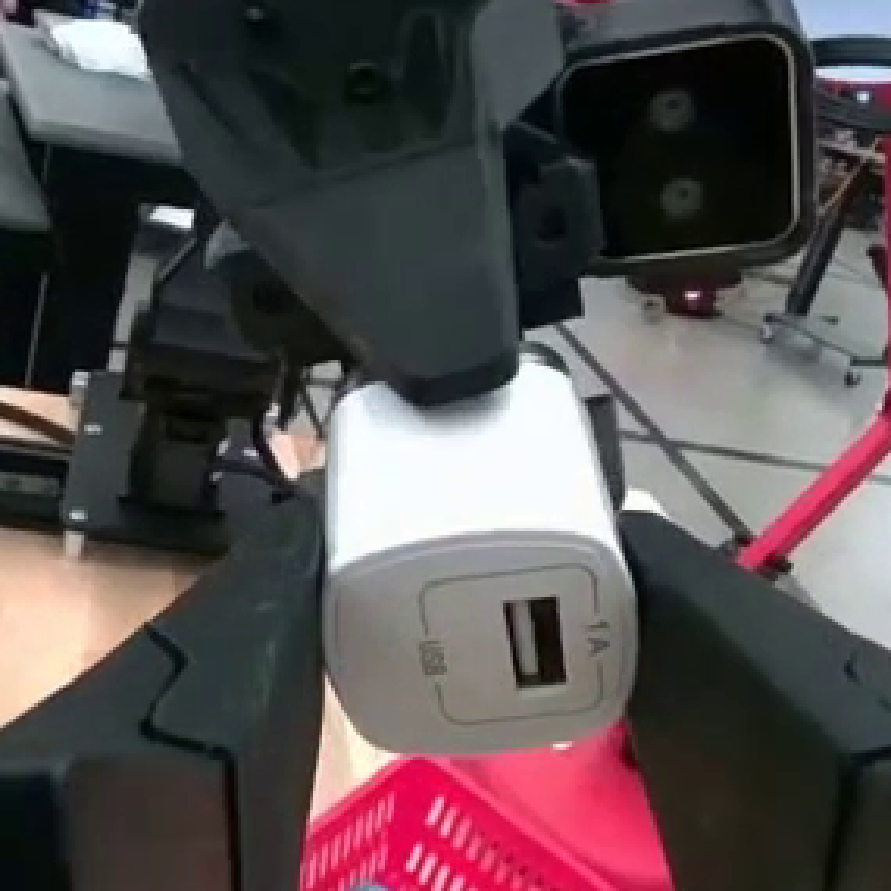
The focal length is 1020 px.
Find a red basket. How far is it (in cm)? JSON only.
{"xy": [420, 839], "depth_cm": 42.3}
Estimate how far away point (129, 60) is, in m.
1.221
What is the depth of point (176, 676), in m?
0.068
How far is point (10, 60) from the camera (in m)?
1.128
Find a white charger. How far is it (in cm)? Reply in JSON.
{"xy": [483, 608], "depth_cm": 8.7}
